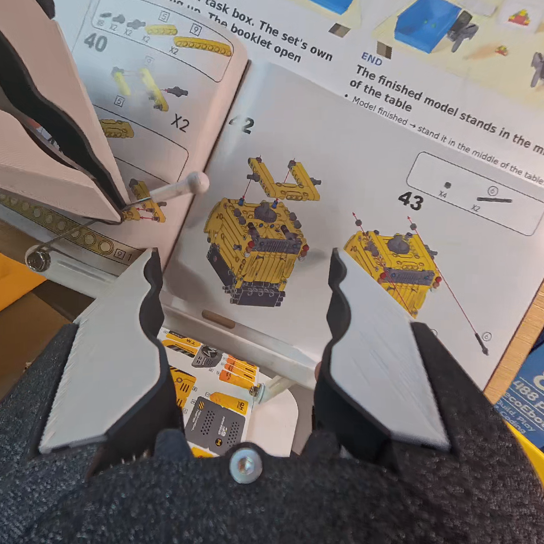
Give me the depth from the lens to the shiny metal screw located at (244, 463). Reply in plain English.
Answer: The picture puts the shiny metal screw located at (244, 463) at a depth of 0.053 meters.
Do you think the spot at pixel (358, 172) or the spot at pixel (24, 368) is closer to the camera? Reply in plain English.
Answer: Comparing the spot at pixel (358, 172) and the spot at pixel (24, 368), the smaller distance from the camera belongs to the spot at pixel (358, 172).
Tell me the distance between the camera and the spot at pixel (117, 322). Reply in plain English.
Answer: The spot at pixel (117, 322) has a depth from the camera of 0.084 meters.
